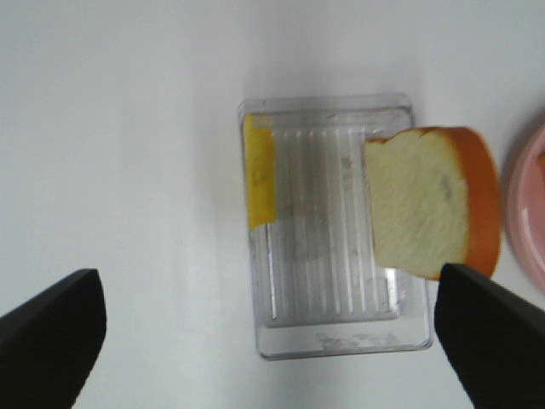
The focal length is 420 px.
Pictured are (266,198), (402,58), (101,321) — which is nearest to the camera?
(101,321)

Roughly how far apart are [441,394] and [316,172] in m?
0.220

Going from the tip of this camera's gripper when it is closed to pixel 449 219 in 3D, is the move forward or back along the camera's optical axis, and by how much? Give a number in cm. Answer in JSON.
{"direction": "forward", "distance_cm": 12.5}

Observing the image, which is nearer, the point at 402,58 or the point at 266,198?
the point at 266,198

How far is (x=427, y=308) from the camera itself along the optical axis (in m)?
0.368

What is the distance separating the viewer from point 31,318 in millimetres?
89

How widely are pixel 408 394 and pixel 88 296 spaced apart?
13.35 inches

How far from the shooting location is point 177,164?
358mm

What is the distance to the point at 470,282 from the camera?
0.105 metres

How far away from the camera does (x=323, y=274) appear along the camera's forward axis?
36.3cm

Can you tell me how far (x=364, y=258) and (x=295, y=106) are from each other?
144 mm

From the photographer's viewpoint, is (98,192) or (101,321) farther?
(98,192)

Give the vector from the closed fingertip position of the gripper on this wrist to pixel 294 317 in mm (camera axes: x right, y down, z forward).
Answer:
(20, 81, 240)

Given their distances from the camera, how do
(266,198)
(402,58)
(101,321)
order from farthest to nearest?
(402,58) > (266,198) > (101,321)

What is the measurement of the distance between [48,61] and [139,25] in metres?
0.081

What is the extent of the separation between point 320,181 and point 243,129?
0.291 ft

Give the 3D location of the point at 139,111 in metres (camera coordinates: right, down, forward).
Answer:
(-0.112, -0.063, 0.358)

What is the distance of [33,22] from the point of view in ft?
1.164

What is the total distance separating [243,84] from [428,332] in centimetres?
26.8

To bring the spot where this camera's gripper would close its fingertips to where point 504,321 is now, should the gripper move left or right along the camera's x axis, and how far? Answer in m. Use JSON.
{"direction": "right", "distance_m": 0.050}

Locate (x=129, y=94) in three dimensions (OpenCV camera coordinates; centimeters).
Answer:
(-11.9, -7.8, 35.8)

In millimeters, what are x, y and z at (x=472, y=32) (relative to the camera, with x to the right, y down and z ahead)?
(180, -137, 379)

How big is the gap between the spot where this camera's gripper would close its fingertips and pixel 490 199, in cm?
16.5

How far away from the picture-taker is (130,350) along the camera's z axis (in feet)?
1.153

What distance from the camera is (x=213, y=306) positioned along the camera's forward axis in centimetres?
35.7

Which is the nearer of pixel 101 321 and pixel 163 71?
pixel 101 321

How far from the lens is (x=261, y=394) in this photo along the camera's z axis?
1.171 ft
